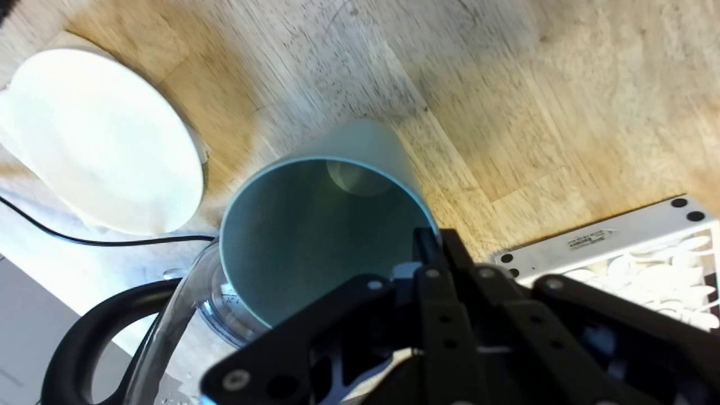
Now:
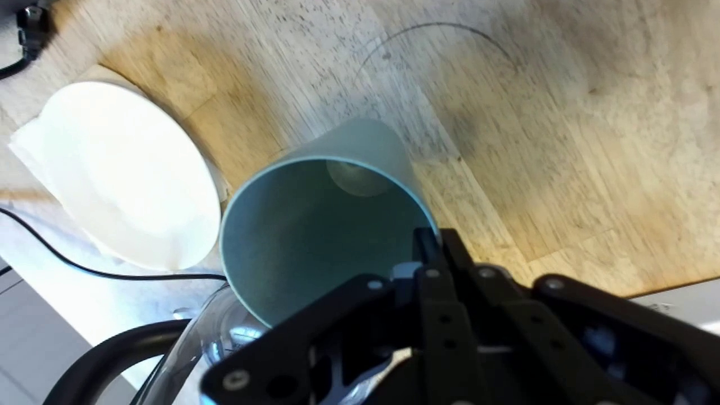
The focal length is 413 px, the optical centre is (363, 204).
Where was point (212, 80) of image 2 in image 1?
[184, 43]
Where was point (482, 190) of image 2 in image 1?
[448, 137]
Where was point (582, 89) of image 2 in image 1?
[534, 37]
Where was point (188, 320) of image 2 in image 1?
[178, 280]
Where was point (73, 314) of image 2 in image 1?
[60, 286]
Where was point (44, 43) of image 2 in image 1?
[6, 11]
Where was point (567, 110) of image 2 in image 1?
[521, 58]
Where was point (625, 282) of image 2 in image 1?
[576, 214]
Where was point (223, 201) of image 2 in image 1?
[203, 163]
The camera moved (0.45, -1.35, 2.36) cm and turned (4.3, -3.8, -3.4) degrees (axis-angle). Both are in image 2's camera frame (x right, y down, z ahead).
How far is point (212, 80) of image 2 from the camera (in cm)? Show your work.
Match in image 1: (184, 43)
Lens distortion: small
Without the rotation = (184, 43) rotated by (-4.3, 3.8, 3.4) degrees = (228, 72)
Disparity in x = 228 - 212 = 16 px
Pixels from centre = 228 - 363 = -135 px
Depth = (focal length × move right - pixels from centre × move ahead) / disparity = (413 × 0.45 - (-135) × 2.36) / 16 = (185.85 - (-318.6)) / 16 = 504.45 / 16 = 31.5 cm
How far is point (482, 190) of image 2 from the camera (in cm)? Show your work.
Match in image 1: (448, 137)
Lens distortion: small
Without the rotation = (448, 137) rotated by (-4.3, 3.8, 3.4) degrees = (479, 174)
Disparity in y = 174 - 190 = -16 px
Pixels from centre = 174 - 204 = -30 px
Depth = (focal length × move down - pixels from centre × move ahead) / disparity = (413 × (-1.35) - (-30) × 2.36) / (-16) = (-557.55 - (-70.8)) / (-16) = -486.75 / (-16) = 30.4 cm
